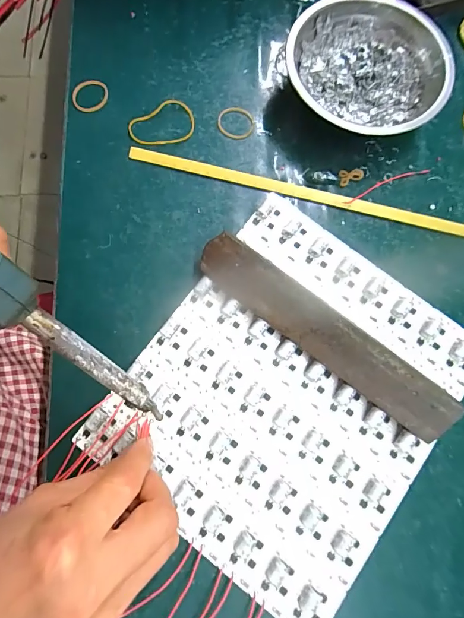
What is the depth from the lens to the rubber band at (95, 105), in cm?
31.1
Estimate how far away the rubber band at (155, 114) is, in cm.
30.6
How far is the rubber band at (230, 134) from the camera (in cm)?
31.0
